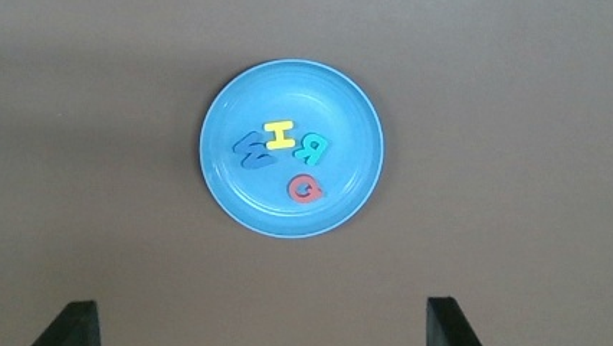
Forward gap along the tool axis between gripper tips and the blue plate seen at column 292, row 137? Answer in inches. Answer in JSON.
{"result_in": 17.6}
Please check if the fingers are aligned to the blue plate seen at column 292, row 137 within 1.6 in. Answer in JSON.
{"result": true}
